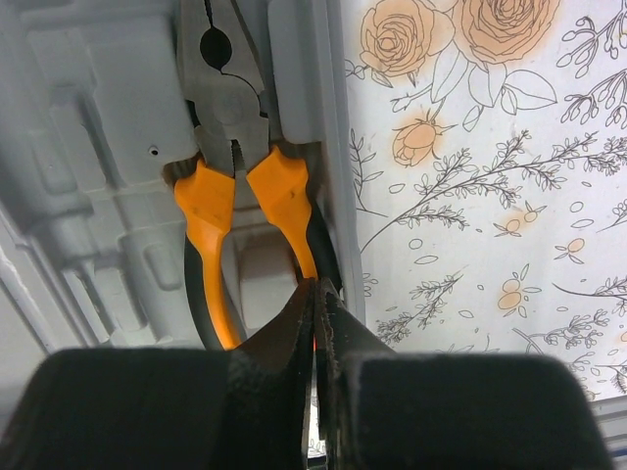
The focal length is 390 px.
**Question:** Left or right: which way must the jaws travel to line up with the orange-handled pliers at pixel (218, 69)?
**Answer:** left

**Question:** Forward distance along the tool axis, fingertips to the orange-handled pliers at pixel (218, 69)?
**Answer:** approximately 2.9 cm

